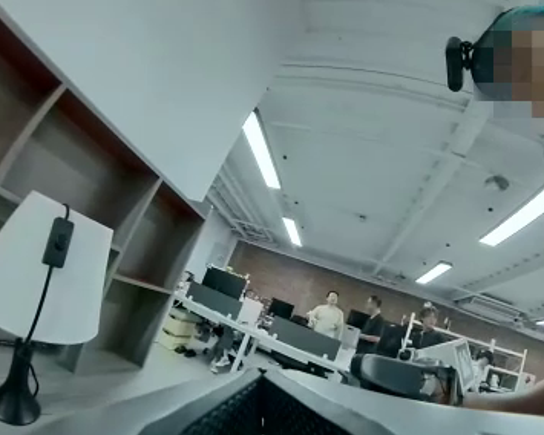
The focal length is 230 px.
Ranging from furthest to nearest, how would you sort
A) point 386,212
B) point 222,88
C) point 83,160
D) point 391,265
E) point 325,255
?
point 325,255 > point 391,265 > point 386,212 > point 222,88 > point 83,160

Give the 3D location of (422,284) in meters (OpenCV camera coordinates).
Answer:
(3.249, 1.327, 4.338)

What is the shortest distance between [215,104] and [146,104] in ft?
1.126

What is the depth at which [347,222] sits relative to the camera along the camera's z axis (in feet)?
12.690

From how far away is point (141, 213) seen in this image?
535 mm

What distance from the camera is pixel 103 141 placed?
0.479 meters

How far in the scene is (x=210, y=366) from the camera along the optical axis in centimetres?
266.8

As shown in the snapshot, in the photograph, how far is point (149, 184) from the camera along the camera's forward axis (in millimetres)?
566

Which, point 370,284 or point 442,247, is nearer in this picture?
point 442,247

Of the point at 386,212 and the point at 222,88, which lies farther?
the point at 386,212

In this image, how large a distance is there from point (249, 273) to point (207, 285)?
224.6cm

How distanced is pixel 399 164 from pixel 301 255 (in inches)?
122.79

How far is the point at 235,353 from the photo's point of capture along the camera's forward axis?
2.951 meters

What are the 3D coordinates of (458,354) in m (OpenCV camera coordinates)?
(0.255, 0.172, 0.226)

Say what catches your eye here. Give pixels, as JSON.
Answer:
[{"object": "lamp", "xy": [36, 273]}]

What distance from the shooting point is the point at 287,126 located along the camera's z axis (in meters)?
2.531

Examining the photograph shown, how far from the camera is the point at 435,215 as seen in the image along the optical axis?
271.3 centimetres

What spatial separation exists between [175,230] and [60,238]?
1.905ft
